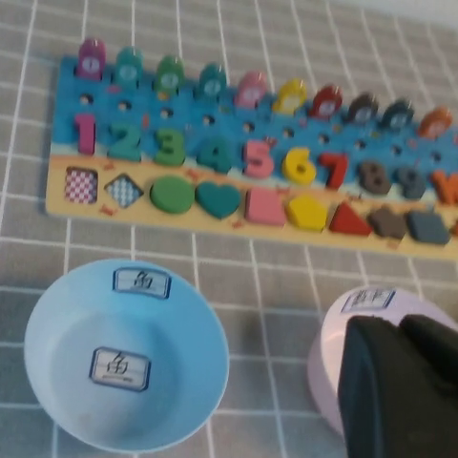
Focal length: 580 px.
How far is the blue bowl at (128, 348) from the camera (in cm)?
35.6
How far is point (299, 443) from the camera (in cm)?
38.7
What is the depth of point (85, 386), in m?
0.371
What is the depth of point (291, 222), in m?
0.511
